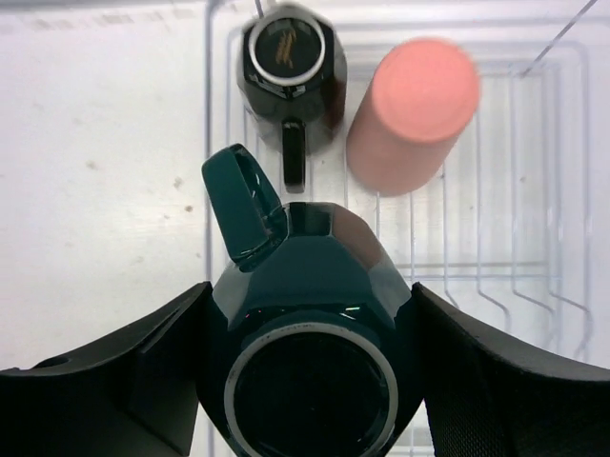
What distance is the black cup near (289, 57) from the camera at (millimeters)?
Answer: 230 mm
In this photo, does the salmon-pink tumbler near (415, 109) lie less than 100 mm from the point the shot was taken from? (Y/N)
Answer: N
600 mm: is the point at (106, 54) farther than that from the camera? (Y/N)
Answer: N
camera to the dark teal cup near (310, 286) distance pls
Give it in millimeters.
Answer: 100 mm
So how far away from us is the point at (490, 392) in this picture (millimeters)?
Answer: 80 mm
Pick the nearer of the point at (349, 276) and the point at (269, 150).
Answer: the point at (349, 276)
So how far is the salmon-pink tumbler near (415, 109) from the dark teal cup near (310, 286) (millimeters)?
Answer: 150 mm
Based on this photo, what's the distance between the black cup near (289, 57) and the point at (269, 150) (millimeters)?
Answer: 139 mm
